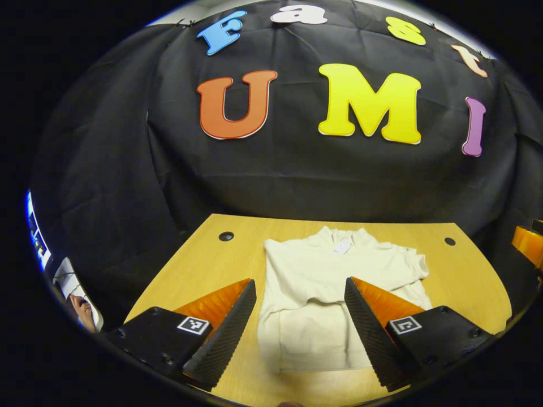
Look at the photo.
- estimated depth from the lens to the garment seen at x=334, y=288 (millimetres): 321
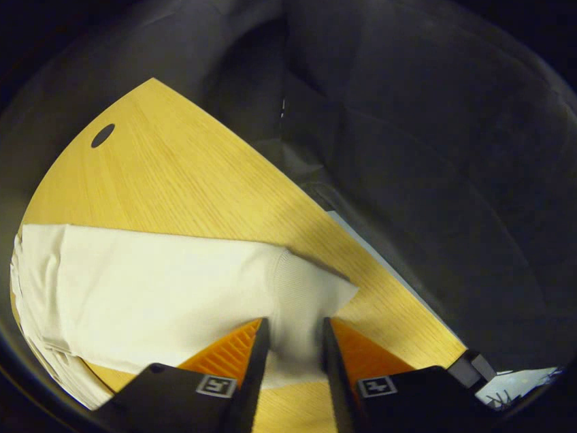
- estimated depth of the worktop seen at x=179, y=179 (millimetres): 193
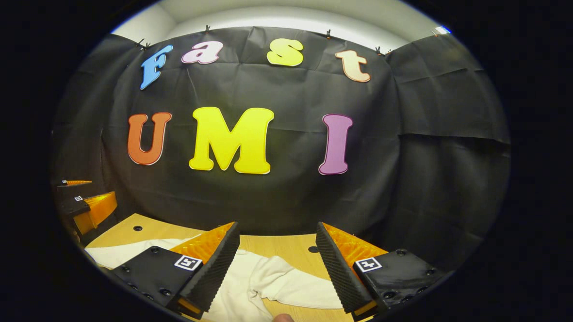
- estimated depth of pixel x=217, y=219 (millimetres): 683
